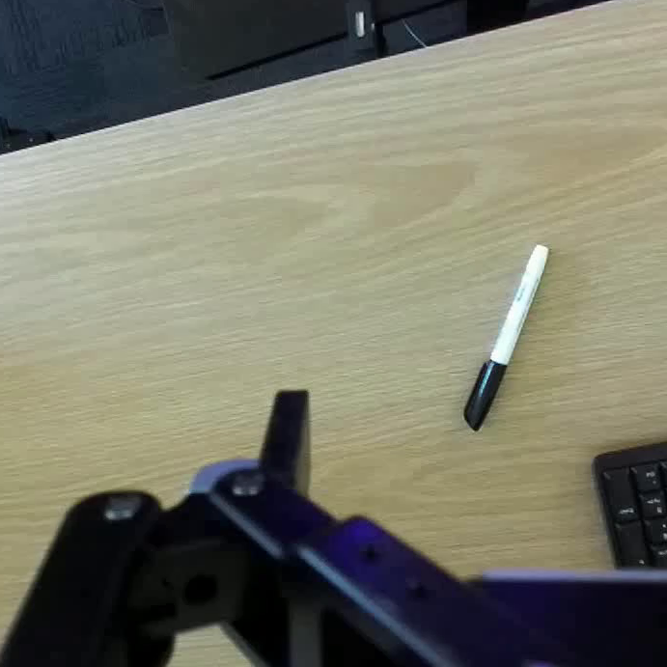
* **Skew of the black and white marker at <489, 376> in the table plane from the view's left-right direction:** 70°
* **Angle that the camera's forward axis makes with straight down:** 15°
